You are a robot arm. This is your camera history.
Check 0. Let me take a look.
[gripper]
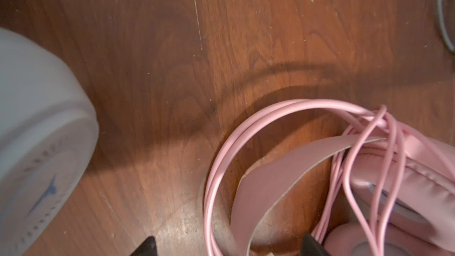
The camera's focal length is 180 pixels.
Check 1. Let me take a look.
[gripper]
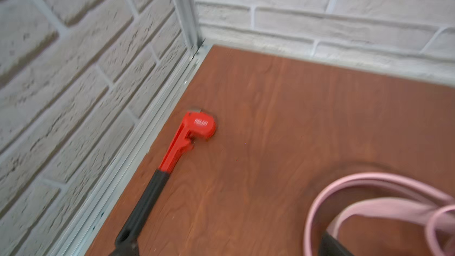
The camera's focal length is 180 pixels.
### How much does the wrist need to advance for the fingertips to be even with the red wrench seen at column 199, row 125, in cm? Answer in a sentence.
Along the gripper's pointing direction, the red wrench seen at column 199, row 125 lies ahead of the fingertips by 22.7 centimeters.

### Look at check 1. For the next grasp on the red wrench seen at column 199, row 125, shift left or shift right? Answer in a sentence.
With respect to the fingers, the red wrench seen at column 199, row 125 is located on the left.

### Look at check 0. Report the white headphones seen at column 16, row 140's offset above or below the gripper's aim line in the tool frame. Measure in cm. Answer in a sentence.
The vertical component of the white headphones seen at column 16, row 140's offset from the gripper axis, in the wrist image, is 6.3 centimeters up.

